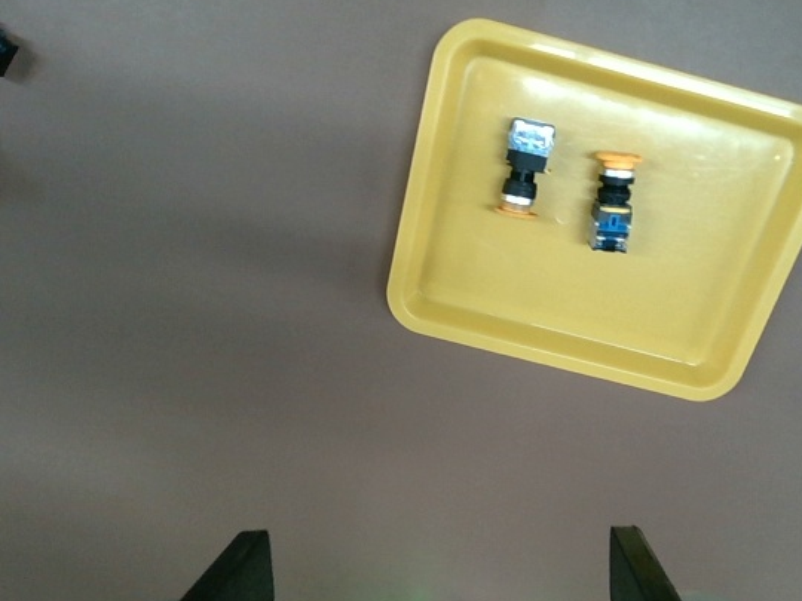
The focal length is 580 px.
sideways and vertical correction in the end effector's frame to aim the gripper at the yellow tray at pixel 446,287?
left by 1.6 centimeters / up by 5.3 centimeters
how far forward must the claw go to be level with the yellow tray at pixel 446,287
approximately 38.2 centimeters
